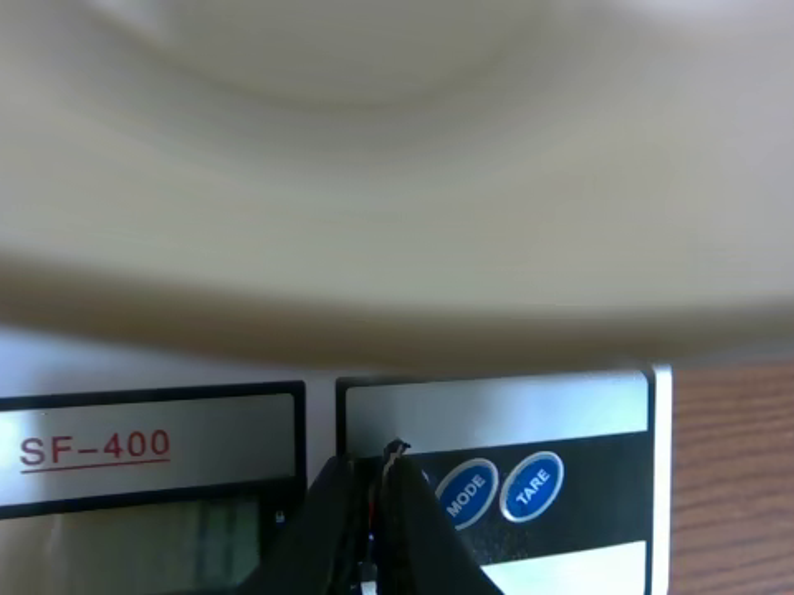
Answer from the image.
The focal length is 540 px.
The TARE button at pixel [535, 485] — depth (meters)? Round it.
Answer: Depth: 0.11 m.
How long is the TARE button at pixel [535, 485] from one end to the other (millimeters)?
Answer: Around 16 mm, longest side.
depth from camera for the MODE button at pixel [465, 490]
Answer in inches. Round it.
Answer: It's 4 in away.
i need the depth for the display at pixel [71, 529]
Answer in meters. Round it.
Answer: About 0.09 m.
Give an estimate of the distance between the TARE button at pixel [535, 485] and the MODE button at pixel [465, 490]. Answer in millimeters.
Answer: About 15 mm.
